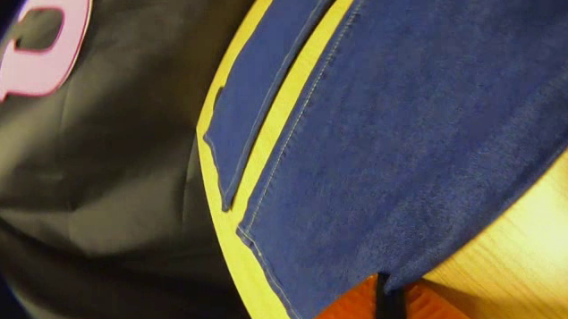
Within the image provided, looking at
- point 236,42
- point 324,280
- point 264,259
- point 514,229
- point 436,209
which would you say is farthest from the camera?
point 236,42

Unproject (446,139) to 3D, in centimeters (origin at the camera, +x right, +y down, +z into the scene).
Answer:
(7.1, -1.1, 11.1)

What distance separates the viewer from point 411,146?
128mm

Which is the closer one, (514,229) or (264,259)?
(514,229)

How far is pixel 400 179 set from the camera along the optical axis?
13.1 cm

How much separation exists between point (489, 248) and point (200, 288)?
61.9 centimetres

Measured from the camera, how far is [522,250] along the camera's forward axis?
2.94 inches

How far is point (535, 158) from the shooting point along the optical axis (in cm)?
7.4

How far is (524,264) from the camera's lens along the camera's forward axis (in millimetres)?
73

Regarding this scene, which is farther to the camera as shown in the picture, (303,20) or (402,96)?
(303,20)

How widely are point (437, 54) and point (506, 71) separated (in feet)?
0.138

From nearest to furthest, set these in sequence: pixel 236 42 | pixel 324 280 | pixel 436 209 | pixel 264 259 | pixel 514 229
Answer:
pixel 514 229 < pixel 436 209 < pixel 324 280 < pixel 264 259 < pixel 236 42

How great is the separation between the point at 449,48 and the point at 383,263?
0.130 meters

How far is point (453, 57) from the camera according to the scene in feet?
0.374

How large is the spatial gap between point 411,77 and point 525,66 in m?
0.063

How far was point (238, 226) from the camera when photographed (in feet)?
0.969

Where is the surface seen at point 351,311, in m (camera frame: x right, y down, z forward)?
(0.021, 0.069, 0.098)

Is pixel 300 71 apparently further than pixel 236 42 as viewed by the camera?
No

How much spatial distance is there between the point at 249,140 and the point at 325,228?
0.576 feet

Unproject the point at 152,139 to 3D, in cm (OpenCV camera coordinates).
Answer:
(-30.9, -4.9, 60.7)

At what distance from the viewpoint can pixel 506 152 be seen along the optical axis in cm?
8.5

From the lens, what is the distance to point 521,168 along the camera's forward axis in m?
0.079

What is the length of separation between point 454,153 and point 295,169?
12.9 centimetres
